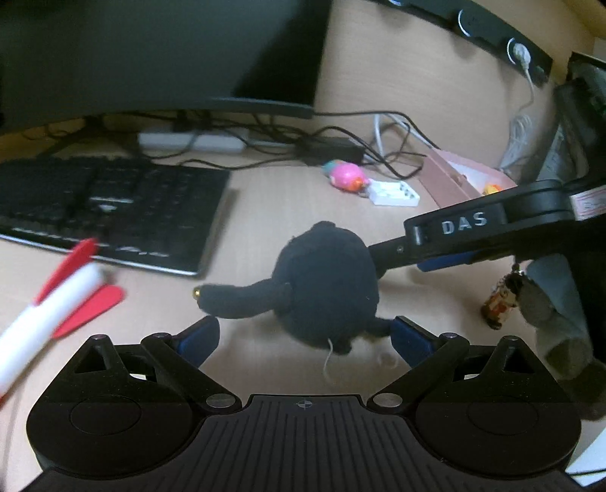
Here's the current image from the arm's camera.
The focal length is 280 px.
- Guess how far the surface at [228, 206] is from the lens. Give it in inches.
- roughly 12 in
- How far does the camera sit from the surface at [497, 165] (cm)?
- roughly 53 cm
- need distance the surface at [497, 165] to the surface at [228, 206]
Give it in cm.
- roughly 61 cm
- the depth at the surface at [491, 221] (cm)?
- roughly 10 cm
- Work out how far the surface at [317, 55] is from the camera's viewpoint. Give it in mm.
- roughly 285 mm
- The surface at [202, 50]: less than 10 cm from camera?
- no
